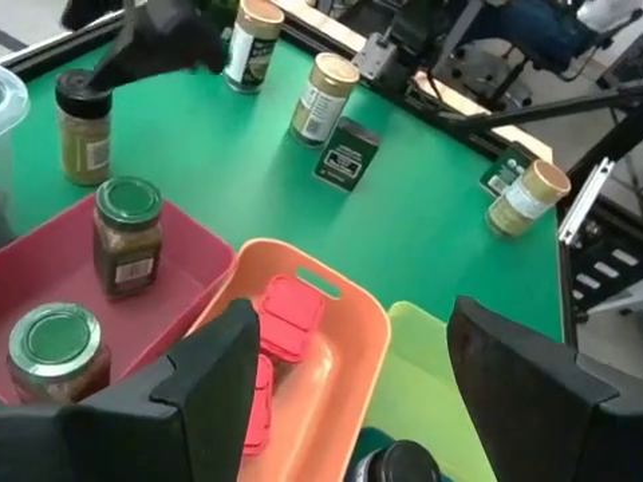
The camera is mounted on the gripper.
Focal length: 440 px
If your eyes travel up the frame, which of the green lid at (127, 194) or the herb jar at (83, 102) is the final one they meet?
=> the herb jar
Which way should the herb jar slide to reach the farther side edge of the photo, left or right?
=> right
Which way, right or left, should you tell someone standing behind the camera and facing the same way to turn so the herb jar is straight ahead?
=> left
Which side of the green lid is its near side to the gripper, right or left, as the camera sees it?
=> right
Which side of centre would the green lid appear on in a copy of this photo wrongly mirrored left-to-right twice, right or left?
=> left
